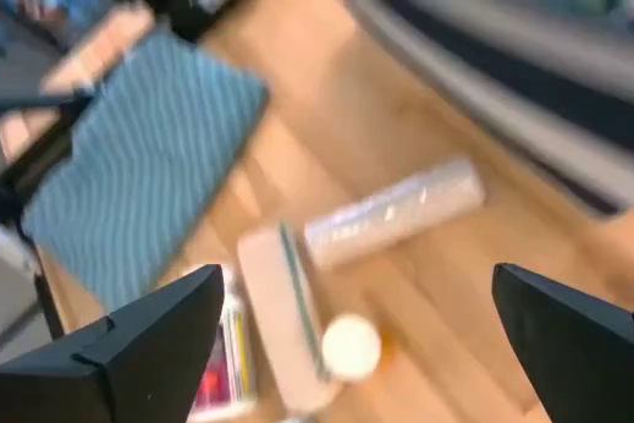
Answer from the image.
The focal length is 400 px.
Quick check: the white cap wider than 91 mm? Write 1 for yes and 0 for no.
0
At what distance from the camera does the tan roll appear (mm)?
349 mm from the camera.
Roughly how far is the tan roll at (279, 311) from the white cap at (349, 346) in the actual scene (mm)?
My estimate is 79 mm.
